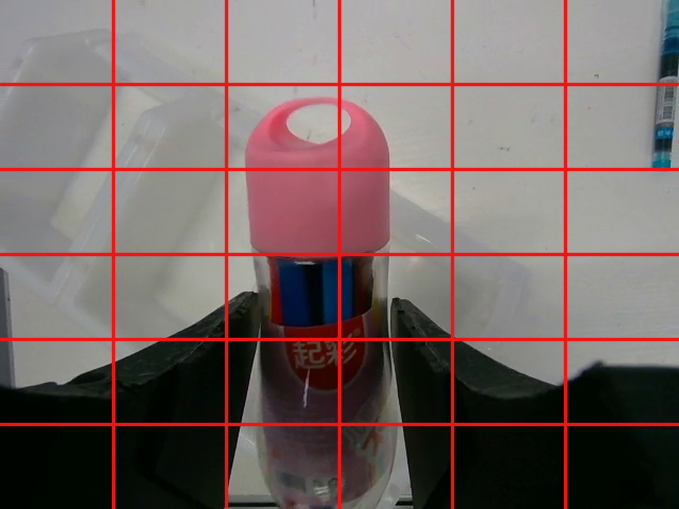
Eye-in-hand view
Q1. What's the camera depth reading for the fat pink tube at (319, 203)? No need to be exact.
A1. Roughly 117 millimeters.

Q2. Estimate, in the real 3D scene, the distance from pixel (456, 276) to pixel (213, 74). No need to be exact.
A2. I get 250 millimeters.

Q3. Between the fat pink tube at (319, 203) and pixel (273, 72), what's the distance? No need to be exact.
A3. Close to 253 millimeters.

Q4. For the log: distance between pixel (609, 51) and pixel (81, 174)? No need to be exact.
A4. Estimated: 419 millimeters.

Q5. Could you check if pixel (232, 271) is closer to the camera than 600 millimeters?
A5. yes

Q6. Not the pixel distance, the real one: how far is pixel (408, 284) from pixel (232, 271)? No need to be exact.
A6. My estimate is 136 millimeters.

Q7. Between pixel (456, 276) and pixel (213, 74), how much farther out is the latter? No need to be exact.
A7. by 48 millimeters

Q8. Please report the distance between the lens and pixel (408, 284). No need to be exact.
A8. Its depth is about 296 millimeters.

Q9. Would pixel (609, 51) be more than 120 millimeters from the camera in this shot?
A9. yes

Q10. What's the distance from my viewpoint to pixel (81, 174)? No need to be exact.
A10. It's roughly 355 millimeters from the lens.

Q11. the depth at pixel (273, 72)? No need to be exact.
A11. The depth is 328 millimeters.

